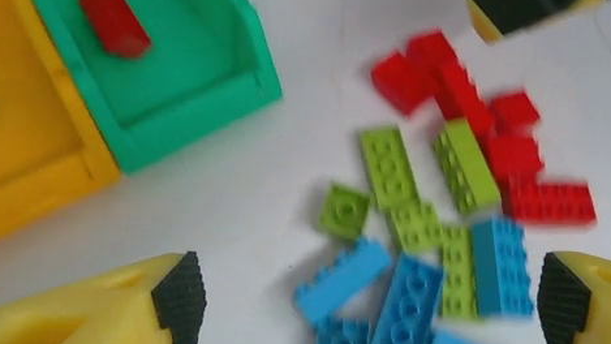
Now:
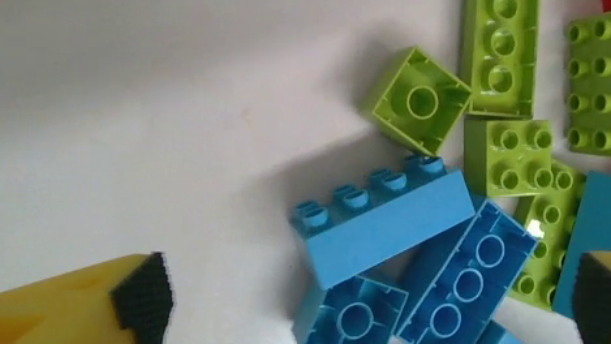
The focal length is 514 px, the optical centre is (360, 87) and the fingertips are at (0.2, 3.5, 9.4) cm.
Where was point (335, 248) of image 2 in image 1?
[315, 303]
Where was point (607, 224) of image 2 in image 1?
[488, 250]
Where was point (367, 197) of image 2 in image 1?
[327, 268]
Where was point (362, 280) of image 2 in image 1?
[342, 322]
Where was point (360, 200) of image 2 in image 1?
[322, 271]
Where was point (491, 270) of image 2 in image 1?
[421, 298]
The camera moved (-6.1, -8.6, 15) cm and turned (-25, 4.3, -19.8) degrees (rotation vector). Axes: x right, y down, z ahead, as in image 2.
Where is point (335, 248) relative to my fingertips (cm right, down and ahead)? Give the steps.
In image 1: (315, 303)
Lens distortion: small
Without the rotation = (315, 303) rotated by (25, -4.3, 19.8) degrees = (251, 40)
Disparity in y = 40 - 248 = -208 px
Pixels from centre = 40 - 87 = -47 px
Depth = (focal length × move down - pixels from centre × move ahead) / disparity = (514 × (-8.6) - (-47) × 15) / (-208) = (-4420.4 - (-705)) / (-208) = -3715.4 / (-208) = 17.9 cm
Right of the camera = (x - centre x) × depth / focal length = (335 - 360) × 17.9 / 514 = -0.9 cm
Down from the camera = (y - centre y) × depth / focal length = (248 - 87) × 17.9 / 514 = 5.6 cm
Offset = (right, down, depth) - fingertips = (-0.9, 5.6, 17.9) - (0.2, 3.5, 9.4) = (-1.1, 2.1, 8.5) cm
Between the fingers? no
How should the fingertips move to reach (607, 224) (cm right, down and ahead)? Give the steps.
In image 1: (488, 250)
Lens distortion: small
Without the rotation = (488, 250) rotated by (25, -4.3, 19.8) degrees = (421, 49)
Disparity in x = 421 - 607 = -186 px
Pixels from centre = 421 - 360 = 61 px
Depth = (focal length × move right - pixels from centre × move ahead) / disparity = (514 × (-6.1) - 61 × 15) / (-186) = (-3135.4 - 915) / (-186) = -4050.4 / (-186) = 21.8 cm
Right of the camera ≈ 10.6 cm
Down from the camera ≈ 5.9 cm
Offset = (right, down, depth) - fingertips = (10.6, 5.9, 21.8) - (0.2, 3.5, 9.4) = (10.4, 2.4, 12.4) cm
Between the fingers? no
